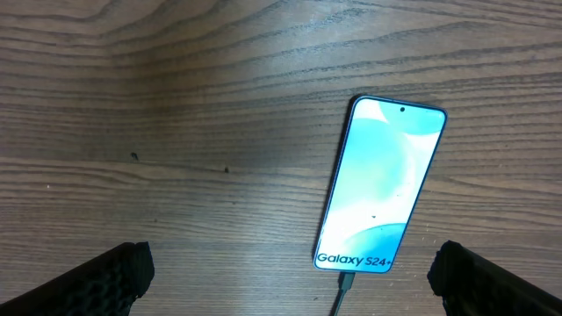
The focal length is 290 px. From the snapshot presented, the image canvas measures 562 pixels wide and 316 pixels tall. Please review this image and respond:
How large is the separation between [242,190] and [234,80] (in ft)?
0.29

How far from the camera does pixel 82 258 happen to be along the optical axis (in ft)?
0.80

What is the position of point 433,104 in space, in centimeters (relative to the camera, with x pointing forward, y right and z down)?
(21.9, 11.7, -4.3)

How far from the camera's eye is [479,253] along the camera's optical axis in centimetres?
27.9

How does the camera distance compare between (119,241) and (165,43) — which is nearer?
(165,43)

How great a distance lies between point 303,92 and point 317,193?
0.277 ft

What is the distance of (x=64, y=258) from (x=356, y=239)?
0.823ft

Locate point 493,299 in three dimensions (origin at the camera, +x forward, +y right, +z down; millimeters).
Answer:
(71, 54, 36)

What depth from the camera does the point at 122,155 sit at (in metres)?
0.21

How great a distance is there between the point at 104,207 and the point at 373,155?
21.8 centimetres

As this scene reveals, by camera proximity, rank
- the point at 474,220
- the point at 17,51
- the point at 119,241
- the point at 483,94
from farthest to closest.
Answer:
the point at 474,220 → the point at 119,241 → the point at 483,94 → the point at 17,51

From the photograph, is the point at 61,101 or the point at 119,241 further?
the point at 119,241

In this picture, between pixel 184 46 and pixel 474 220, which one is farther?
pixel 474 220

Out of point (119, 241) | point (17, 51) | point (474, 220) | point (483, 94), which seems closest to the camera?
point (17, 51)

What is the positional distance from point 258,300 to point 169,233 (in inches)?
4.34

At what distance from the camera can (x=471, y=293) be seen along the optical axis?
3.13 inches

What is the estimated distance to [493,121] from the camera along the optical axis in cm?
22.8

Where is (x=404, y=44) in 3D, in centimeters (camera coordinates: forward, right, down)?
(20.1, 8.7, -8.1)

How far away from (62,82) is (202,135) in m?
0.10

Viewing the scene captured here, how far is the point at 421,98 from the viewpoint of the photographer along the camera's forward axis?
0.22 meters

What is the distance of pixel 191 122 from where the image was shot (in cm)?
20.8

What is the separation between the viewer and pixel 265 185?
23.2 cm

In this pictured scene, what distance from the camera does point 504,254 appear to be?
28.2cm
